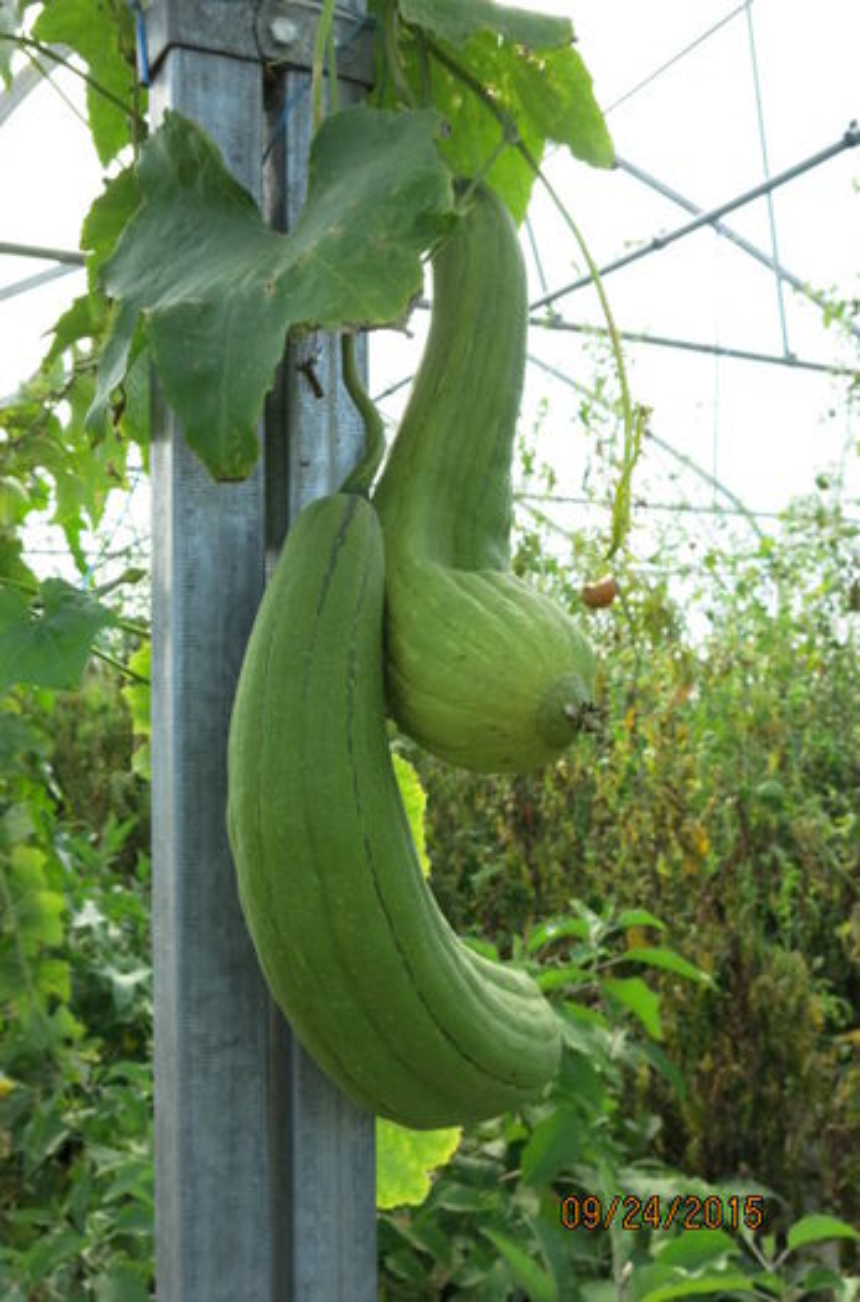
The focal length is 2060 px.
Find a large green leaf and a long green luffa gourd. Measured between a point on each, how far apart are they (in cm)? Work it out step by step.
Large green leaf: at (266, 271), depth: about 102.0 cm
Long green luffa gourd: at (358, 856), depth: about 105.6 cm
Gap across the image: about 29.7 cm
Depth gap = 105.6 - 102.0 = 3.6 cm
Total distance = sqrt(gap across the image^2 + depth gap^2) = sqrt(29.7^2 + 3.6^2) = 29.9 cm
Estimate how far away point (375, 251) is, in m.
1.00
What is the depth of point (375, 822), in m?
1.07
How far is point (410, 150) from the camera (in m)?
1.03
